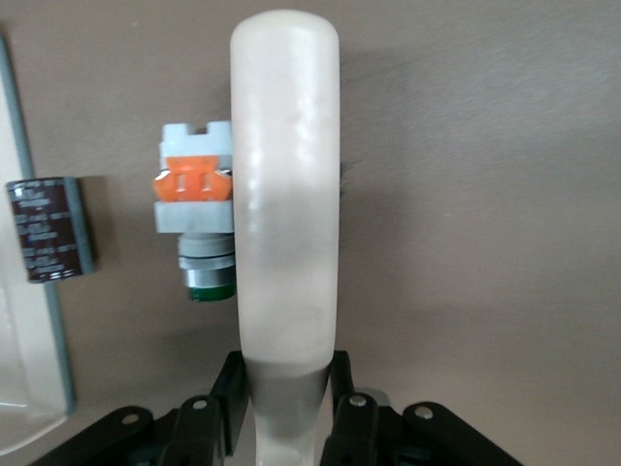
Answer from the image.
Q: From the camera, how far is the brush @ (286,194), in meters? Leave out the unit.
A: 0.127
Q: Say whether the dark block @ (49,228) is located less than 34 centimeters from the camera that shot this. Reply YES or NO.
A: YES.
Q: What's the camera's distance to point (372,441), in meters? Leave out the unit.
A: 0.093
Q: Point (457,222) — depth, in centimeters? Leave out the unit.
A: 17.7
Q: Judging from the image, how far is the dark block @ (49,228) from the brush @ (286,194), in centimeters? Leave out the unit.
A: 13.8
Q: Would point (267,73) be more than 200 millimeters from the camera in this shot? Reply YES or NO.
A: NO.
